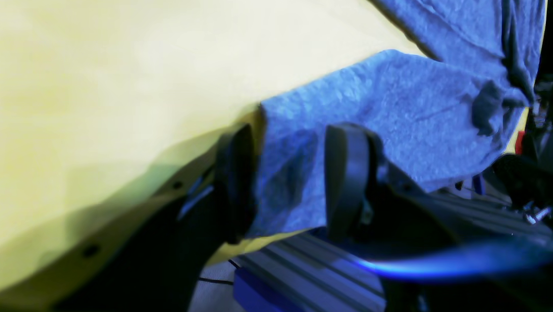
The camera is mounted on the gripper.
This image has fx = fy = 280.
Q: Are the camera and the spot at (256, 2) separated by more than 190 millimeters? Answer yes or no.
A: no
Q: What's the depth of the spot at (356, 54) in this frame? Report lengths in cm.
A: The camera is 16.4 centimeters from the spot at (356, 54).
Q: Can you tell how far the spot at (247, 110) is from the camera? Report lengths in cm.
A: Around 12.6 centimeters.
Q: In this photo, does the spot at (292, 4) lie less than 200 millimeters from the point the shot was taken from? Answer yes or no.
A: yes
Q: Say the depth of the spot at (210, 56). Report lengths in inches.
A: Its depth is about 4.3 inches.
